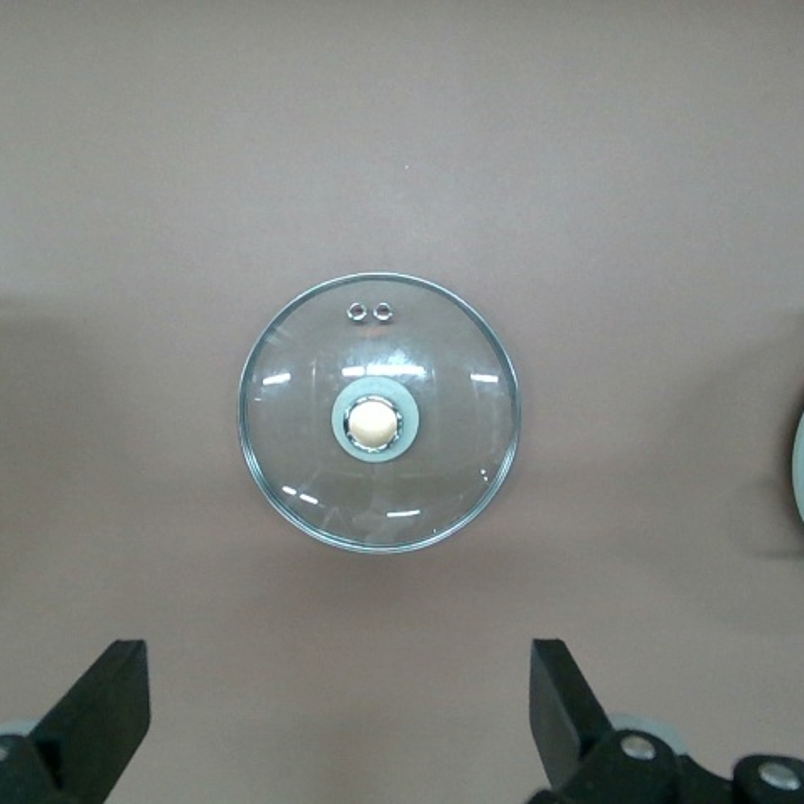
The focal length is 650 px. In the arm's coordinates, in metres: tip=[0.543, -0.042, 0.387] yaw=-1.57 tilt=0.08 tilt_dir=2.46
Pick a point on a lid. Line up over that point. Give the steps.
Lid: at (379, 389)
Where the gripper would land: (390, 423)
Gap right in the picture ≈ -0.010 m
Gap up in the picture ≈ 0.024 m
Picture right, in the arm's axes = (cos(yaw), sin(yaw)) = (cos(-1.57), sin(-1.57)) = (0.001, -1.000)
Picture up, in the arm's axes = (-sin(yaw), cos(yaw)) = (1.000, 0.001)
Move = gap right · picture right + gap up · picture up = -0.010 · (0.001, -1.000) + 0.024 · (1.000, 0.001) = (0.024, 0.010) m
New position = tip + move = (0.543, -0.042) + (0.024, 0.010) = (0.567, -0.032) m
Length of the move = √(0.024² + 0.010²) = 0.026 m
Lined up already (within 0.02 m)? 0.026 ≥ 0.02, so no
